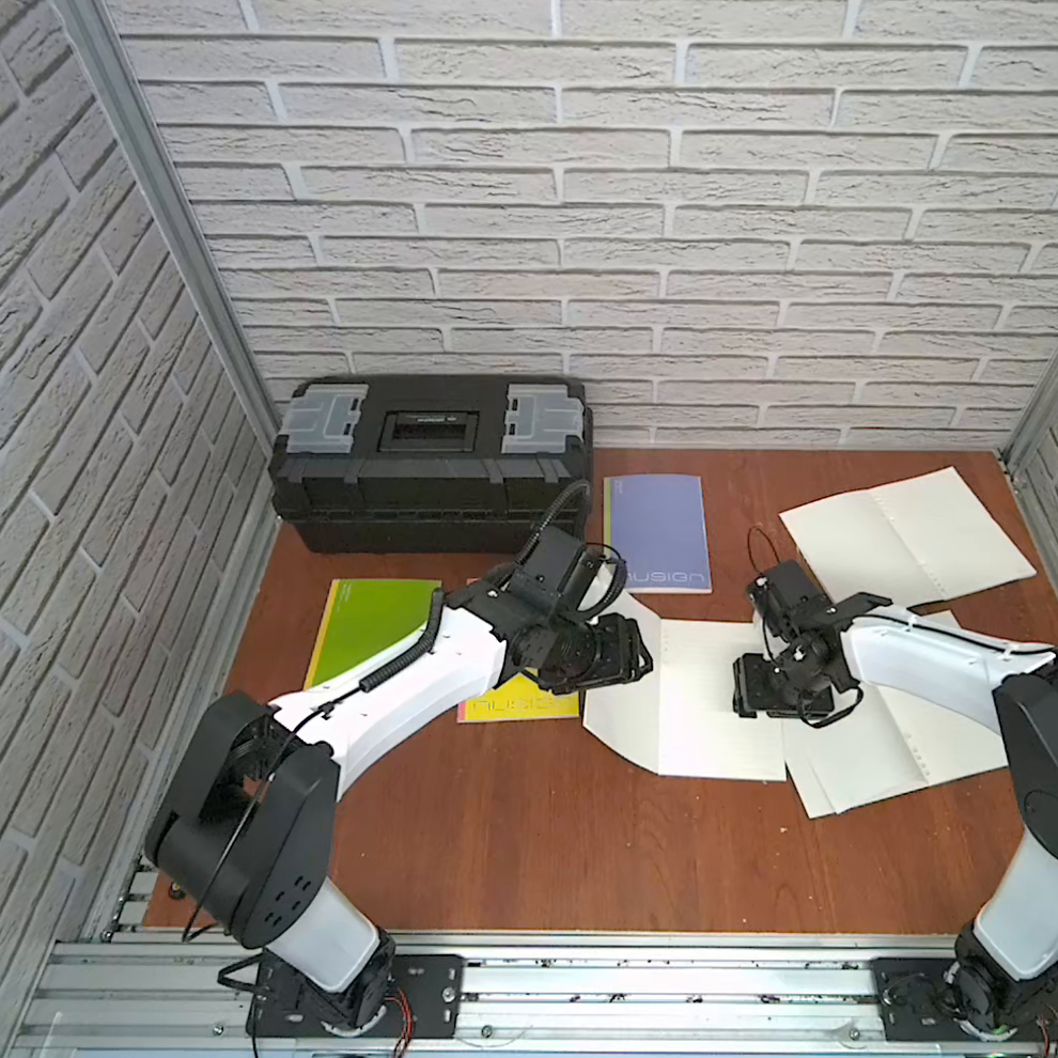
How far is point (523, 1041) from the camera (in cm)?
73.7
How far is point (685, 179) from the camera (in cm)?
93.6
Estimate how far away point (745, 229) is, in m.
0.99
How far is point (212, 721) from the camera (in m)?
0.46
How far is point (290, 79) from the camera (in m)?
0.85
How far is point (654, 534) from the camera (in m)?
1.12
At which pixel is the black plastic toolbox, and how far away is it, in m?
(372, 463), 0.972 m
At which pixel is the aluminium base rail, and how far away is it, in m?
(564, 1026), 0.749 m
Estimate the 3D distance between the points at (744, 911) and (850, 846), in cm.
14.1
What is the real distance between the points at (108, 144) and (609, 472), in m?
0.73
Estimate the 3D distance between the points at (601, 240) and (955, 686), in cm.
70.5
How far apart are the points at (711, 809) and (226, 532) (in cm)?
78.1
